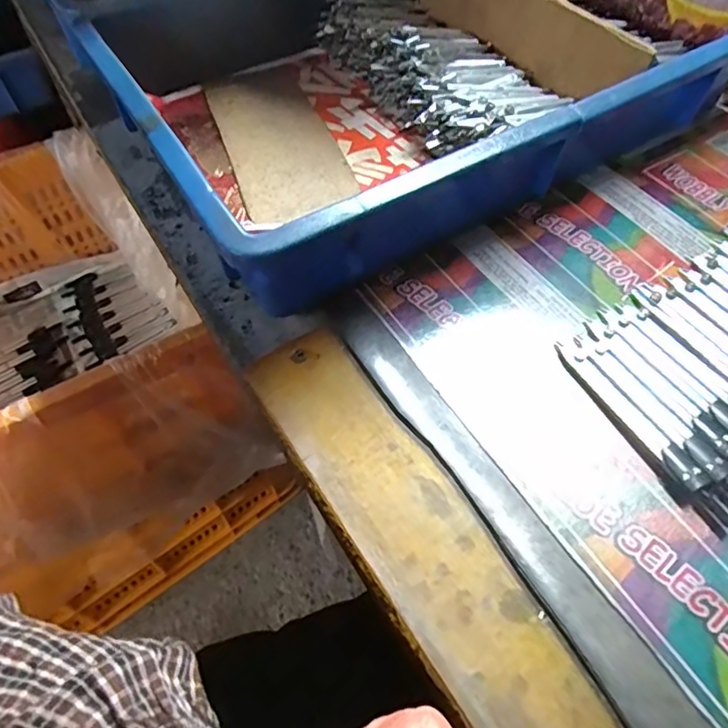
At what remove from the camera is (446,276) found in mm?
355

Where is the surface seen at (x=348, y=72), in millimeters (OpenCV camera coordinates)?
(-13, -243, 464)

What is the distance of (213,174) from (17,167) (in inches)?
13.24

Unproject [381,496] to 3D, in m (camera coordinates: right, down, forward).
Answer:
(0.008, 0.062, 0.277)

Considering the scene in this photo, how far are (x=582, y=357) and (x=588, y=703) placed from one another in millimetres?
162

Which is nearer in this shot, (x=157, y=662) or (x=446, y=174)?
(x=157, y=662)

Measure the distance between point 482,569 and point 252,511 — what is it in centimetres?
69.2

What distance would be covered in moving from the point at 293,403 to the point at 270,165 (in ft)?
0.622

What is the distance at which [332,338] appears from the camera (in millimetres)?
330

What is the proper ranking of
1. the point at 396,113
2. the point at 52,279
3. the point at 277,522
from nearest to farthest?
the point at 396,113, the point at 52,279, the point at 277,522

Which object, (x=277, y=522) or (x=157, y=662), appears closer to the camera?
(x=157, y=662)

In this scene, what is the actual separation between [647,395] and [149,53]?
407 mm

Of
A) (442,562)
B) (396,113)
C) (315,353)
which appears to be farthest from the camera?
(396,113)

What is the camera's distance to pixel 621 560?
0.857 feet

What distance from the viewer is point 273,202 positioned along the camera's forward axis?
1.259ft

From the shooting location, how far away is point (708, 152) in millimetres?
419

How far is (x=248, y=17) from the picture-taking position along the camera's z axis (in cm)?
43.7

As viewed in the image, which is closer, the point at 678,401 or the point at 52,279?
the point at 678,401

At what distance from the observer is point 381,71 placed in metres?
0.426

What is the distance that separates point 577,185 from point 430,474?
0.789ft

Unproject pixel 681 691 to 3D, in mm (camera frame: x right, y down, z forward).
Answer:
(122, 126, 231)

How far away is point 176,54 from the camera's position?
42.0 centimetres

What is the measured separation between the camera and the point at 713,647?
243 millimetres
